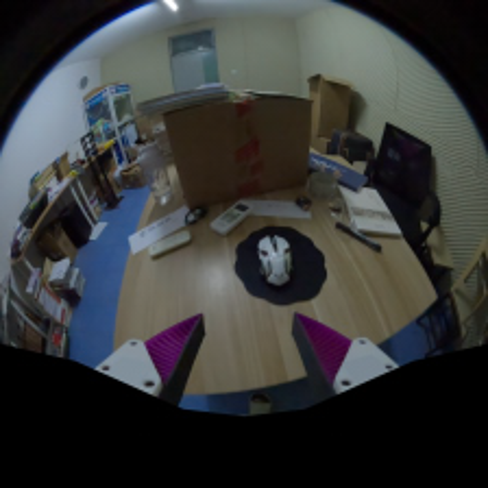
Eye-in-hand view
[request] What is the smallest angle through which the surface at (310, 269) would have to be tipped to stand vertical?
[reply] Approx. 89°
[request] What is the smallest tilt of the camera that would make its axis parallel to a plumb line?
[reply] Approx. 43°
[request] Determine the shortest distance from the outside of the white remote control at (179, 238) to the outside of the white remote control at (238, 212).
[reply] Approx. 6.2 cm
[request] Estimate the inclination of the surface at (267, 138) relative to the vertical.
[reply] Approx. 1°
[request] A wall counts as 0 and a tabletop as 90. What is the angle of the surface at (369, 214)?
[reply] Approx. 89°
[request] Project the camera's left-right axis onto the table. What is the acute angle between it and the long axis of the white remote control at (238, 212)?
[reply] Approx. 52°
